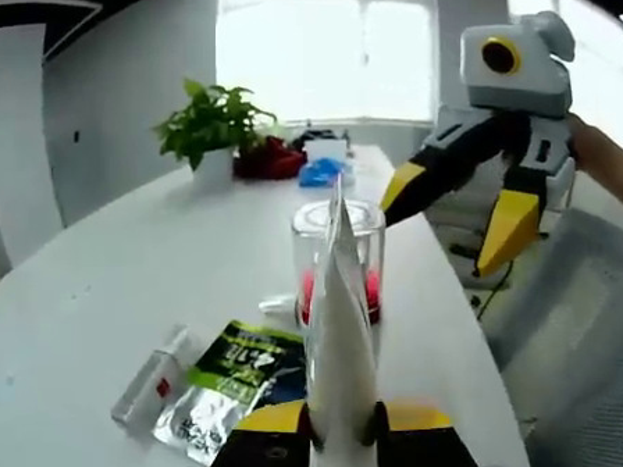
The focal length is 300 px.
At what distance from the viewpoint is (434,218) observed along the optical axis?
1333 millimetres

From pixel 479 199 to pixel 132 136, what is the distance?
8.555 feet

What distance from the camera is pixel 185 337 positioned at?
0.853 feet

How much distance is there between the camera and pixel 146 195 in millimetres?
1018

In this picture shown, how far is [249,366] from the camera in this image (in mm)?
245

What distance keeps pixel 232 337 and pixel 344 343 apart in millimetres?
241

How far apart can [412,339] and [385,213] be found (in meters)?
0.164

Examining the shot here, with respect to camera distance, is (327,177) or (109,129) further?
(109,129)

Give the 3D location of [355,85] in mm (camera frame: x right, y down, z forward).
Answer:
(301, -1117, 1993)

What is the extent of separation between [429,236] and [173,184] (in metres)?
1.026

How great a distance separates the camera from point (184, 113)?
827 millimetres

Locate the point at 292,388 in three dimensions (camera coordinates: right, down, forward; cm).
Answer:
(-1.7, 12.8, 22.1)

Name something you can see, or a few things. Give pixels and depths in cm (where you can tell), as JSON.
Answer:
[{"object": "clear-capped bottle", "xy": [312, 252]}, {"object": "potted plant", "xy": [216, 127], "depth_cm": 78.6}, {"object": "green sachet", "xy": [238, 369], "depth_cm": 24.1}, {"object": "counter", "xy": [68, 338]}, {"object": "small white tube", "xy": [155, 377], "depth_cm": 20.7}]

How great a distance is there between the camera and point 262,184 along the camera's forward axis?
0.908 meters

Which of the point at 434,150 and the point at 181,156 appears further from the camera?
the point at 181,156

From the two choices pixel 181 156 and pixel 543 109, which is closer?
pixel 543 109

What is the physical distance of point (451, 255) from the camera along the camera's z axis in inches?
43.09

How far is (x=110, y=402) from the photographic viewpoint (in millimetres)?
203
